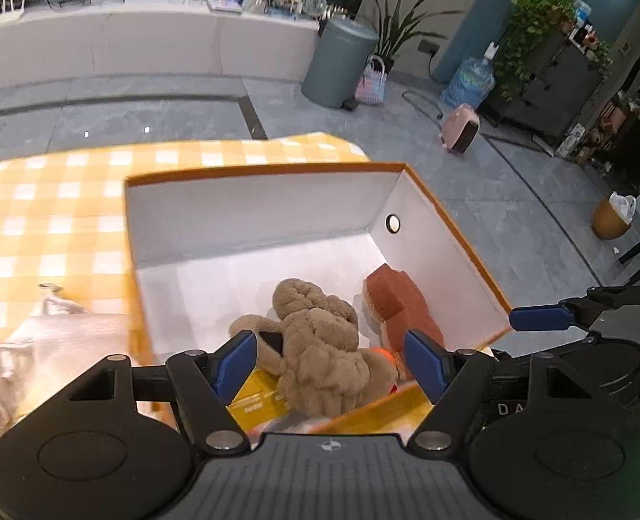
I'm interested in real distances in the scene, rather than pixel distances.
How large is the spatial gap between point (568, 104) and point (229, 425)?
342.0cm

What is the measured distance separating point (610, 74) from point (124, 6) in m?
4.410

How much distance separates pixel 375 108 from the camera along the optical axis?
5.707 feet

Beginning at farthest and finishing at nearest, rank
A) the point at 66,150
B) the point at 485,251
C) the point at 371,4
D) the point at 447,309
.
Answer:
the point at 371,4 → the point at 485,251 → the point at 66,150 → the point at 447,309

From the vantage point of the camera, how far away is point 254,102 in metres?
1.403

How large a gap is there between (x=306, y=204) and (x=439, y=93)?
2.358 metres

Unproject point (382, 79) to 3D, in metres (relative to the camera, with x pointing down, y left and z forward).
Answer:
(-0.943, -0.323, 1.675)

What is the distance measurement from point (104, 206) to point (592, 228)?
2.717 m

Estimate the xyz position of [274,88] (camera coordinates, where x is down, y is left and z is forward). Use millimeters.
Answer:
(-810, 223, 1538)

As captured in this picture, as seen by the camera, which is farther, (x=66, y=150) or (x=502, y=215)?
(x=502, y=215)

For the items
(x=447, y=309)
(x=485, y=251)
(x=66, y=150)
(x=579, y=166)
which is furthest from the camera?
(x=579, y=166)

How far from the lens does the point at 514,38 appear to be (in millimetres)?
1854

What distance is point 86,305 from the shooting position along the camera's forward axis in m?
0.286

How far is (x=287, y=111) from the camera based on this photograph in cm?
142.9

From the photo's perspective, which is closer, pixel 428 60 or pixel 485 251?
pixel 485 251

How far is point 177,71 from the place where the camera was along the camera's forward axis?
134.5 centimetres

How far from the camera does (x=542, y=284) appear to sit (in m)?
1.307

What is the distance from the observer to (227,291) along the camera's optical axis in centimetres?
34.9

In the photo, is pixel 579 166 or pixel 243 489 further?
pixel 579 166

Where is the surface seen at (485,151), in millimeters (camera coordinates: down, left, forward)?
(-664, -1013, 1939)

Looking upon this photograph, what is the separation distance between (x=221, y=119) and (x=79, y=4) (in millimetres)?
919

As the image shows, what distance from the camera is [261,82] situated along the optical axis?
5.029 feet

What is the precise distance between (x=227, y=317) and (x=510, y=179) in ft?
6.504
